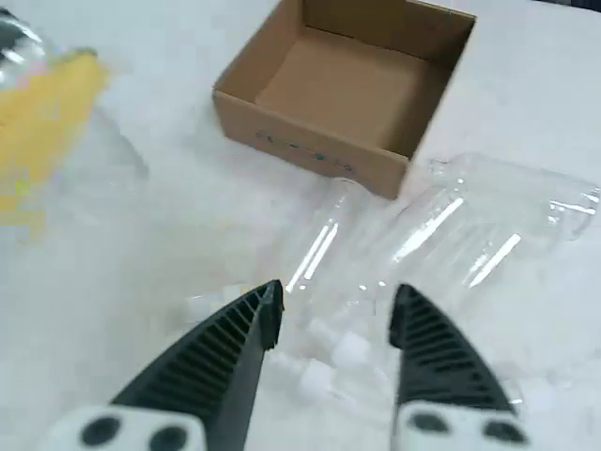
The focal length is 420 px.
Can you measure the surface at column 472, row 131 to the box @ column 347, row 85? Answer in a sentence. Between the surface at column 472, row 131 and the box @ column 347, row 85, the distance is 0.117 m.
Find the distance between the box @ column 347, row 85 and the camera. Answer in a sentence. In camera coordinates, the box @ column 347, row 85 has a depth of 0.387 m.
Which one is deeper in the image, the surface at column 414, row 400 or the surface at column 490, row 147? Answer in a sentence. Measured from the camera, the farther of the surface at column 490, row 147 and the surface at column 414, row 400 is the surface at column 490, row 147.
Next, the distance between the surface at column 548, row 108 and the surface at column 490, row 147. Answer in a sentence. The actual distance between the surface at column 548, row 108 and the surface at column 490, row 147 is close to 0.071 m.
